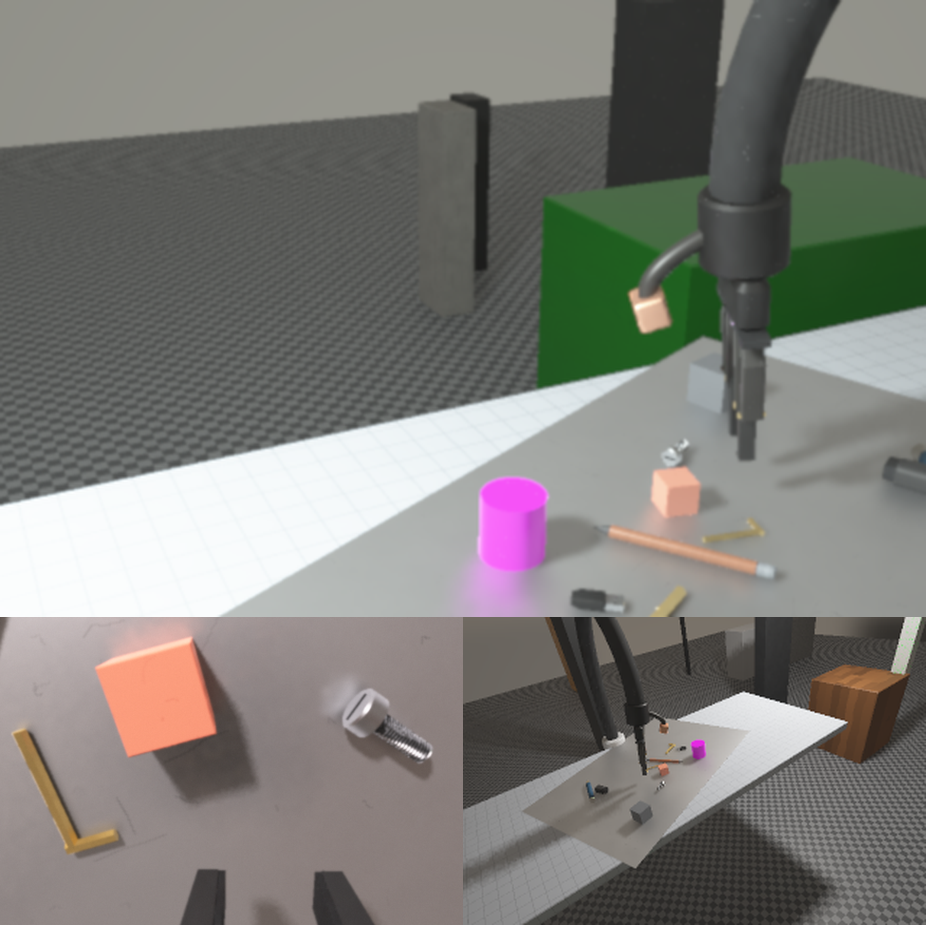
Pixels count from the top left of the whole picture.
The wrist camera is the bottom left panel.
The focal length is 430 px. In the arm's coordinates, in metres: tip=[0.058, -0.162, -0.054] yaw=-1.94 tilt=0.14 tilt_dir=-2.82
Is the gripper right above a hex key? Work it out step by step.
Hex key: pixel (55, 802)
Spot straight below the gripper: (254, 829)
Error right in the image: about -0.070 m
Error up in the image: about 0.015 m
Image right, in the arm's axes = (cos(yaw), sin(yaw)) = (cos(-1.94), sin(-1.94)) = (-0.361, -0.933)
Image up, in the arm's axes = (-sin(yaw), cos(yaw)) = (0.933, -0.361)
Move = error right * image right + error up * image up = -0.070 * (-0.361, -0.933) + 0.015 * (0.933, -0.361) = (0.039, 0.060) m
Target = tip + move = (0.058, -0.162) + (0.039, 0.060) = (0.097, -0.102) m
Length of the move = sqrt(0.039^2 + 0.060^2) = 0.072 m
Lined up (within 0.02 m)? 0.072 >= 0.02, so no
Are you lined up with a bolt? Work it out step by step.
Bolt: pixel (375, 719)
Spot straight below the gripper: (254, 829)
Error right in the image: about 0.036 m
Error up in the image: about 0.046 m
Image right, in the arm's axes = (cos(yaw), sin(yaw)) = (cos(-1.94), sin(-1.94)) = (-0.361, -0.933)
Image up, in the arm's axes = (-sin(yaw), cos(yaw)) = (0.933, -0.361)
Move = error right * image right + error up * image up = 0.036 * (-0.361, -0.933) + 0.046 * (0.933, -0.361) = (0.030, -0.050) m
Target = tip + move = (0.058, -0.162) + (0.030, -0.050) = (0.088, -0.212) m
Length of the move = sqrt(0.030^2 + (-0.050)^2) = 0.058 m
Lined up (within 0.02 m)? 0.058 >= 0.02, so no
